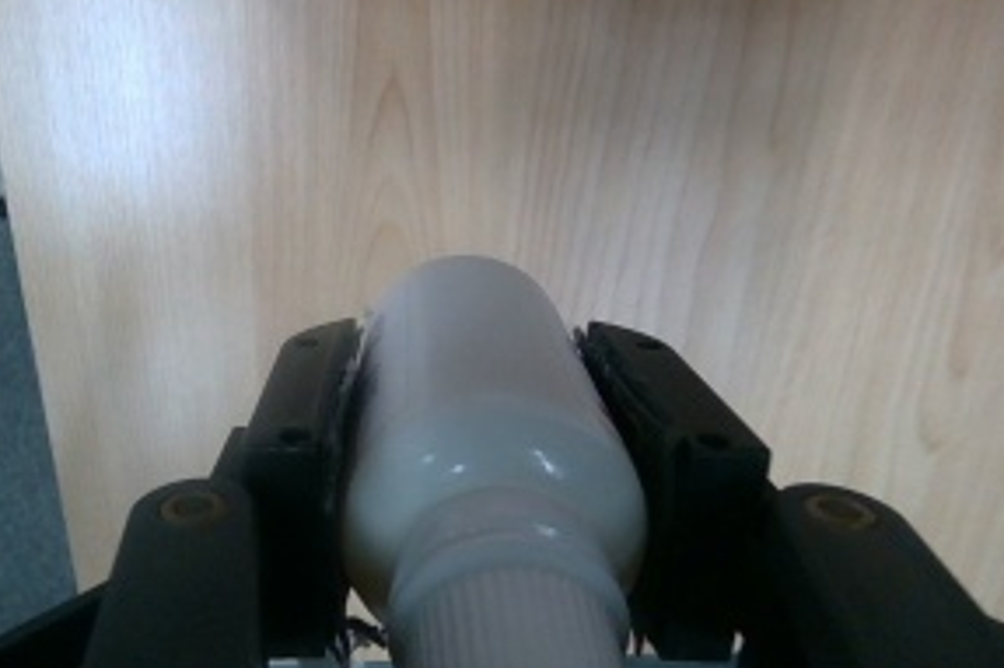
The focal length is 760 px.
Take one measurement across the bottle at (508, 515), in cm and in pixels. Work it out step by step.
Actual span ~ 3.0 cm
Endpoints: (344, 515), (645, 515)
Span in pixels = 645 - 344 = 301 px
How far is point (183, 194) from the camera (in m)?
0.250
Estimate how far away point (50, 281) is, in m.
0.260
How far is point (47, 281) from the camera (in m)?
0.260
